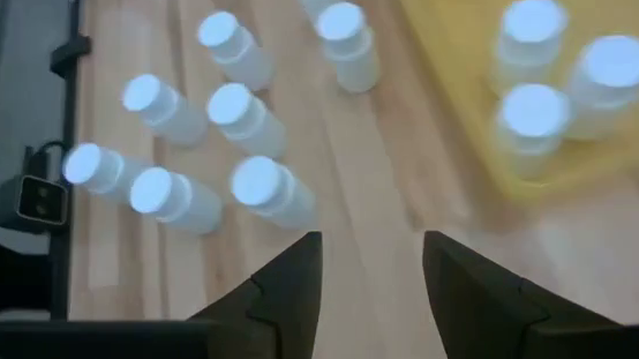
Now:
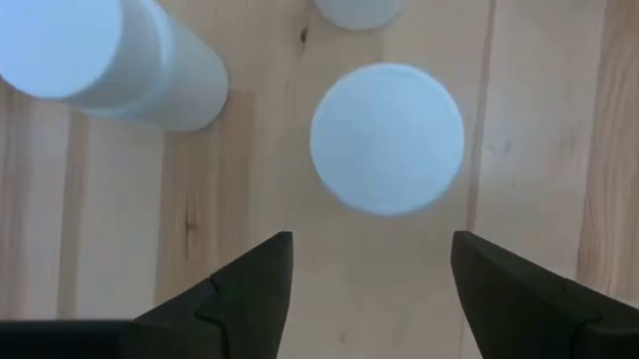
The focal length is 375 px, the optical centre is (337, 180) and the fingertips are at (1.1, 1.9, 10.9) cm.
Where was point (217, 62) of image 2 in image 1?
[216, 200]
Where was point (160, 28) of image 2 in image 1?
[187, 187]
